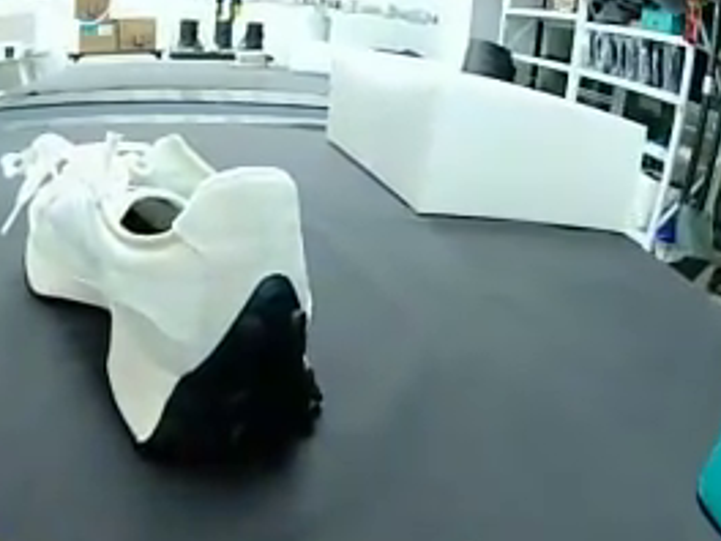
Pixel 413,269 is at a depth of 18 inches.
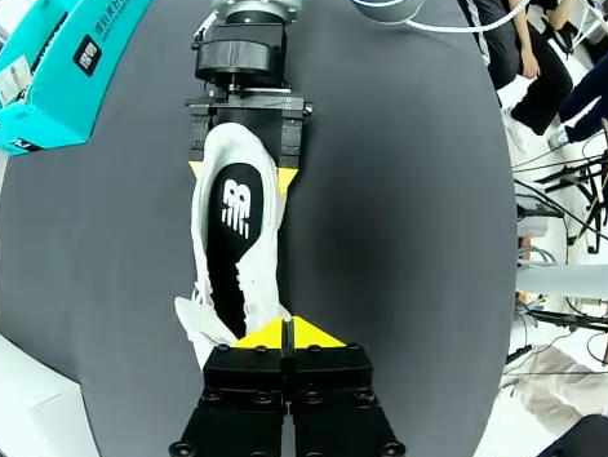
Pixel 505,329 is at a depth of 12 inches.
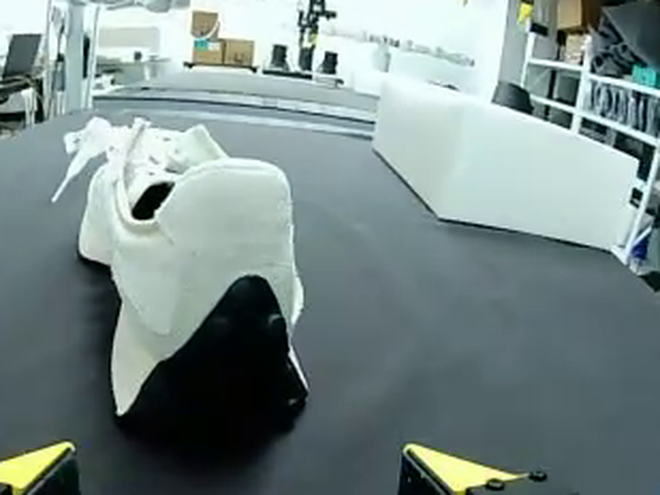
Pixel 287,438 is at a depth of 7 inches.
